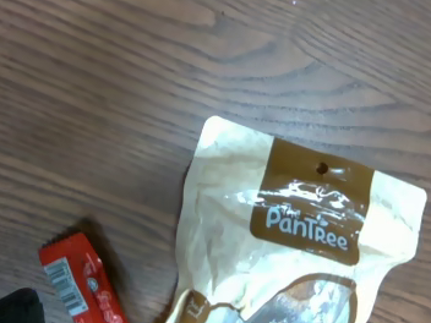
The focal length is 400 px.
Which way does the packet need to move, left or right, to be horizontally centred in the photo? left
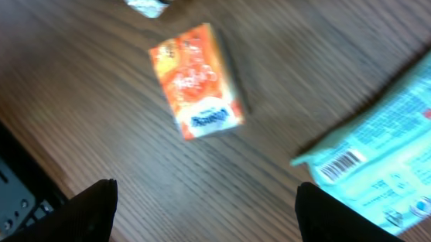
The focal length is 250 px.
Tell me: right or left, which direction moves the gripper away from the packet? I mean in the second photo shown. left
